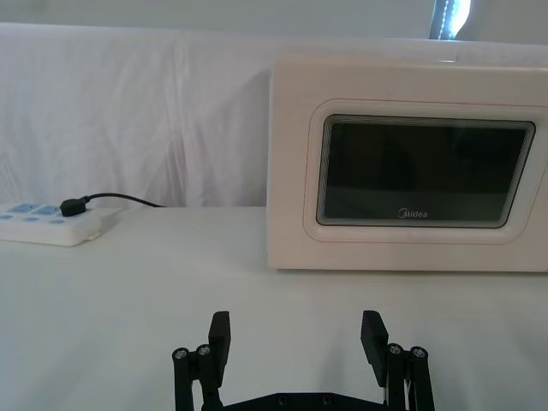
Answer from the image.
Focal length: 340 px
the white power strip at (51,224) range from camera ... 0.462 meters.
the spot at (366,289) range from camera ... 0.396 meters.
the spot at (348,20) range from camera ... 0.811 meters.
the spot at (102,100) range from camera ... 0.598 meters.
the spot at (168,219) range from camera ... 0.567 meters.
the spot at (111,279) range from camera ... 0.402 meters.
